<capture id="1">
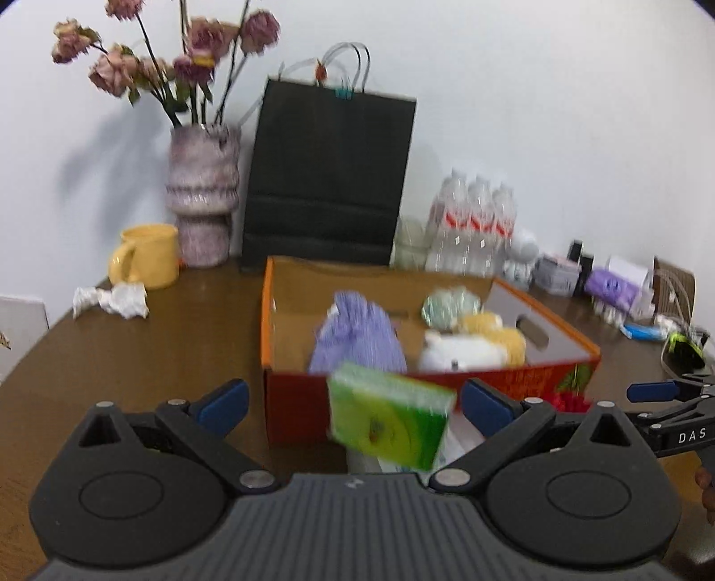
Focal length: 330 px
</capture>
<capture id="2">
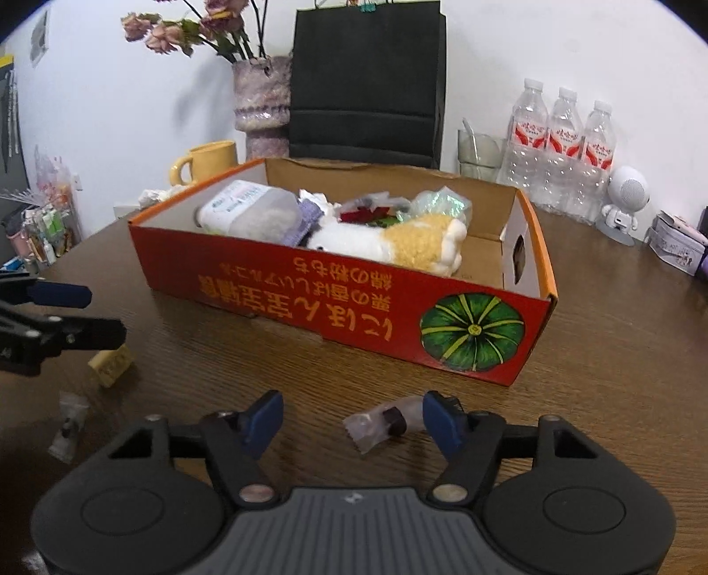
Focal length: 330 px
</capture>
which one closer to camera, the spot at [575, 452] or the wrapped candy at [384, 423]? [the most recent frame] The spot at [575, 452]
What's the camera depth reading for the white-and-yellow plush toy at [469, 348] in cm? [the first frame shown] 30.6 cm
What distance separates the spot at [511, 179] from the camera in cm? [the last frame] 47.7 cm
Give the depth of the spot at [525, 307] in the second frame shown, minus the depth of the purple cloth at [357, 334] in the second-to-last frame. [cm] -16.1 cm
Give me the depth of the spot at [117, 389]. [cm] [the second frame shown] 18.3 cm
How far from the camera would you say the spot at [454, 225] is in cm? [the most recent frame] 25.7 cm
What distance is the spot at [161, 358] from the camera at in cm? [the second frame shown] 20.8 cm
